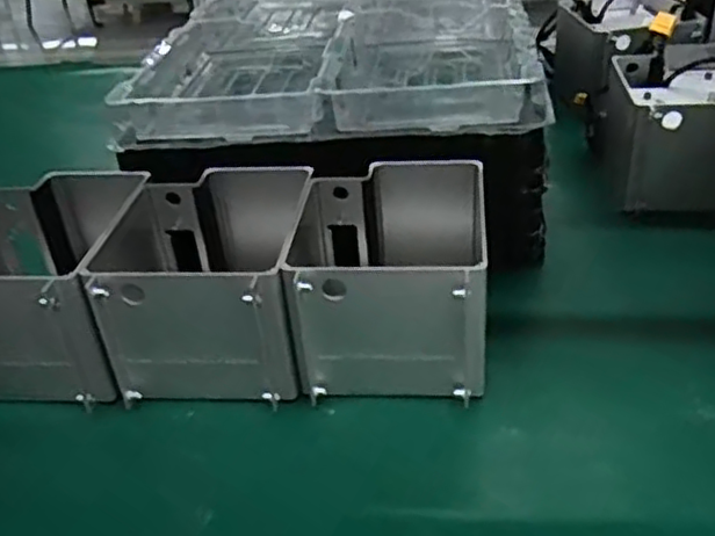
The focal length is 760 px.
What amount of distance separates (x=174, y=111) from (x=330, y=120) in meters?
0.15

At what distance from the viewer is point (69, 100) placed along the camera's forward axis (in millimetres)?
1554

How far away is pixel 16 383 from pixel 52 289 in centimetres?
10.5

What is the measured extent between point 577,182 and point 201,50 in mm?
423

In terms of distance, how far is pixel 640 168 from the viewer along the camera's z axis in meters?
0.67

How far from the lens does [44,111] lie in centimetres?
152.2

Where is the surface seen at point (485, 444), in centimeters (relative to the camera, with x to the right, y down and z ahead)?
(8.2, 11.3, 47.7)

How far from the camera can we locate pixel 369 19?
2.736ft

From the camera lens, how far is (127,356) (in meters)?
0.52

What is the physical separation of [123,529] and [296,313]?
16.5 cm

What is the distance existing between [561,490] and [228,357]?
232mm

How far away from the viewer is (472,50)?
0.76m

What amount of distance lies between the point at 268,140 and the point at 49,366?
9.36 inches

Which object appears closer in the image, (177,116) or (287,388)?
(287,388)

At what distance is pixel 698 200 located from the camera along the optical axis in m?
0.68

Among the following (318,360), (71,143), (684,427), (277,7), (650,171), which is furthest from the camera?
(71,143)

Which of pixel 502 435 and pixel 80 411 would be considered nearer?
pixel 502 435

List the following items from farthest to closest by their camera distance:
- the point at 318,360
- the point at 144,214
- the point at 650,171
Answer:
the point at 650,171 → the point at 144,214 → the point at 318,360

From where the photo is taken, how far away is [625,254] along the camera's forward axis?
65.5 cm

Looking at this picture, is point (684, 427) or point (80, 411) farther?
point (80, 411)

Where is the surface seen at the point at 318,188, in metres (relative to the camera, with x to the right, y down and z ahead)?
(-0.029, -0.060, 0.575)

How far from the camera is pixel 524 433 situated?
0.48 m

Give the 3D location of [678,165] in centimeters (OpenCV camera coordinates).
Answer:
(28.7, -9.2, 66.8)
